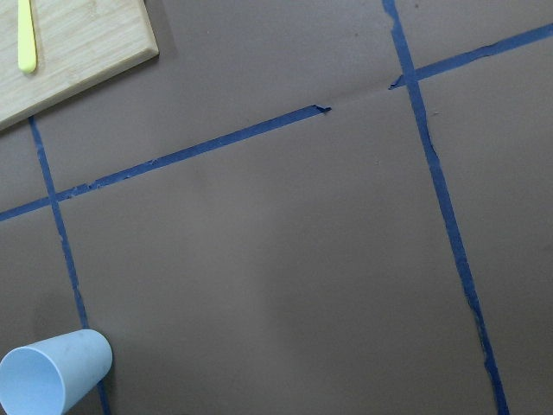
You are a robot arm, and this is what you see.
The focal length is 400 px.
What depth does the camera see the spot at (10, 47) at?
43.4 centimetres.
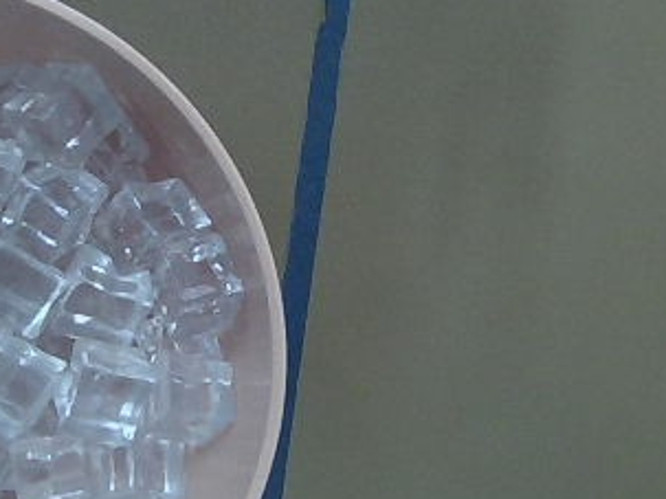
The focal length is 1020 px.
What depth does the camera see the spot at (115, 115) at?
29.8 centimetres.
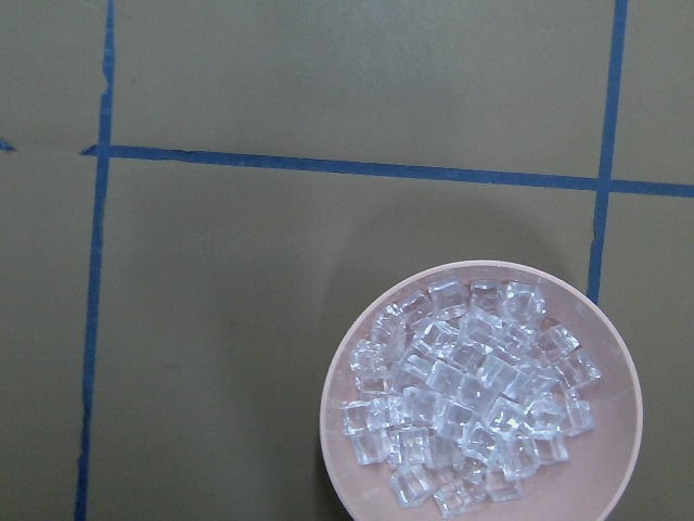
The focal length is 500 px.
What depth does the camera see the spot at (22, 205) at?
41.1 centimetres.
